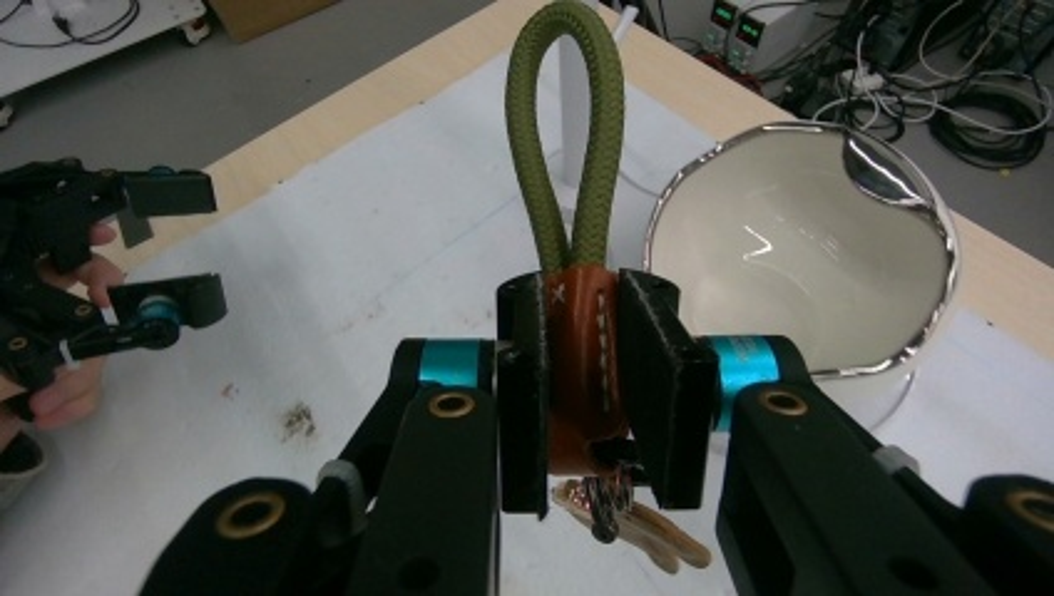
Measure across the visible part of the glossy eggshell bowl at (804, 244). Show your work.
True span ~ 12.4 cm
Edge pixels: (674, 177), (942, 319)
Apparent span = sqrt((942 - 674)**2 + (319 - 177)**2) = 303 px
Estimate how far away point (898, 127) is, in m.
1.236
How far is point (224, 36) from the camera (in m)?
1.630
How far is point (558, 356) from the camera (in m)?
0.100
